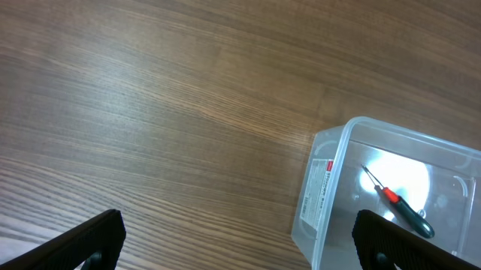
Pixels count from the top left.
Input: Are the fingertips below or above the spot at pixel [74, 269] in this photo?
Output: above
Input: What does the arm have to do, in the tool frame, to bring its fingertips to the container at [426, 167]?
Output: right: 0.293 metres, down: 0.140 metres, forward: 0.250 metres
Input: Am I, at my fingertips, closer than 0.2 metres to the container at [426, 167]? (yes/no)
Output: no
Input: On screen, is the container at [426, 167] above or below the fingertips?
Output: above
